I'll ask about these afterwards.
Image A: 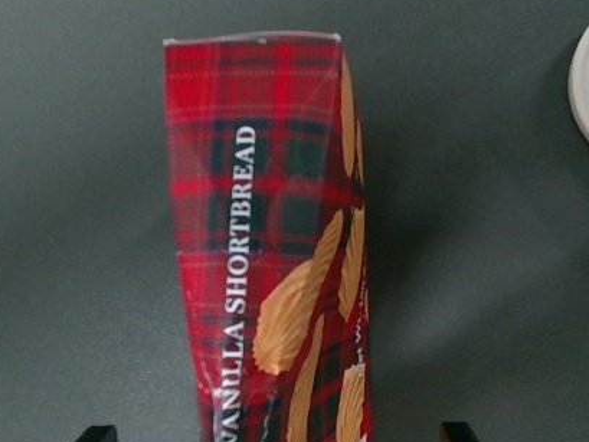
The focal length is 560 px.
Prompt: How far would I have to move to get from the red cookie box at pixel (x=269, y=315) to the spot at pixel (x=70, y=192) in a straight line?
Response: 15.5 cm

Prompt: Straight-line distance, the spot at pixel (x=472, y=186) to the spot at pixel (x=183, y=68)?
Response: 13.3 cm

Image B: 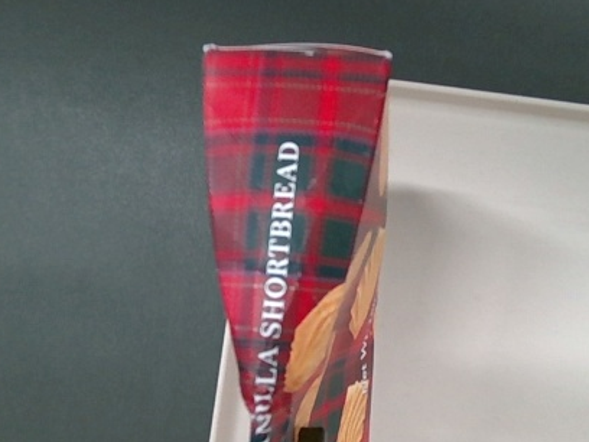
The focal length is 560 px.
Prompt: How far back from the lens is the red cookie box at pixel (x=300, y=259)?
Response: 11.5 cm

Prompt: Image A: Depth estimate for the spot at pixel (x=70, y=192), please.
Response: 23.9 cm

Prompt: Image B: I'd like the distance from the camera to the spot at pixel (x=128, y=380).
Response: 29.1 cm

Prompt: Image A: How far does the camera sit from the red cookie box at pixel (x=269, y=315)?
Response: 11.6 cm

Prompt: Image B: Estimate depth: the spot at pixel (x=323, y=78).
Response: 11.9 cm

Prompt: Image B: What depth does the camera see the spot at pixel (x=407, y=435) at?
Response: 26.6 cm

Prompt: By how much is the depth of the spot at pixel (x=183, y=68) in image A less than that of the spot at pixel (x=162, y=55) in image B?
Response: 17.5 cm

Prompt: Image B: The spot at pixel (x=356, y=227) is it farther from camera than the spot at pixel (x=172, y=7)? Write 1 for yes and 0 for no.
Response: 0

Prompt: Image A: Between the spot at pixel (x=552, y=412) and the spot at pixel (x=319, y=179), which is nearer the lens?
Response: The spot at pixel (x=319, y=179)

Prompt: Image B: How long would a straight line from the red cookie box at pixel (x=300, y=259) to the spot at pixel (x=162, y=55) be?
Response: 21.9 cm

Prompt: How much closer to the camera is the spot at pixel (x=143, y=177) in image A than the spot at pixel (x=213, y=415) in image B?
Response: 4.7 cm

